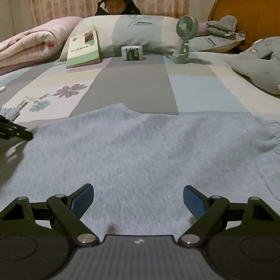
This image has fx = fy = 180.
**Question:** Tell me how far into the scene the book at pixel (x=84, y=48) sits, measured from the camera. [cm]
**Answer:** About 74.8 centimetres.

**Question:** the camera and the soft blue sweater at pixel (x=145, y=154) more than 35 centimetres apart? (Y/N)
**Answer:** N

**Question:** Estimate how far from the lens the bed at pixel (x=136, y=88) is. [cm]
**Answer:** About 46.2 centimetres from the camera.

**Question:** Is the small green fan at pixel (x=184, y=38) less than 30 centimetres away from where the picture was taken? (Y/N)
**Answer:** N

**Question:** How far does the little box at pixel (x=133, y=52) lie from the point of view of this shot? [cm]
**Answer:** Depth: 67.3 centimetres.

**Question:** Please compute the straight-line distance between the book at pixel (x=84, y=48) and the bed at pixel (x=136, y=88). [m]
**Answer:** Straight line: 0.497 metres.

